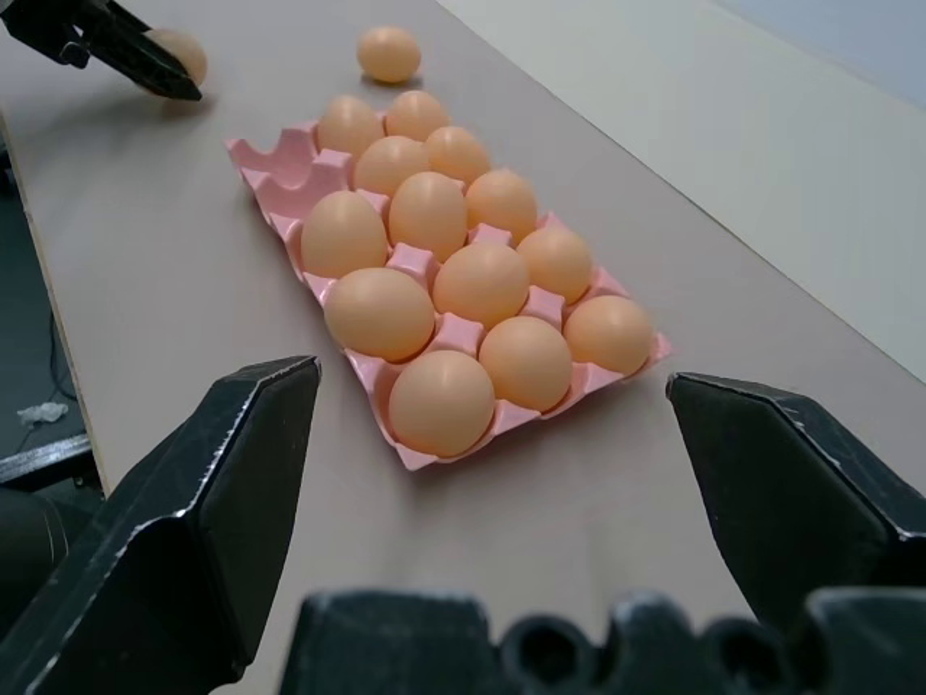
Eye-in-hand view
**Quick one: is the egg at (442, 398) under 6 cm wide?**
yep

